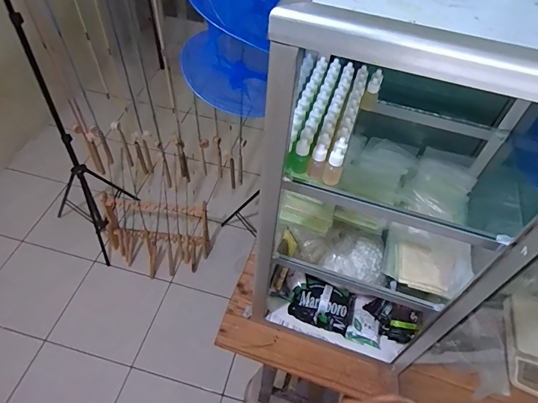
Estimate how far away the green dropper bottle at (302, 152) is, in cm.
51.6
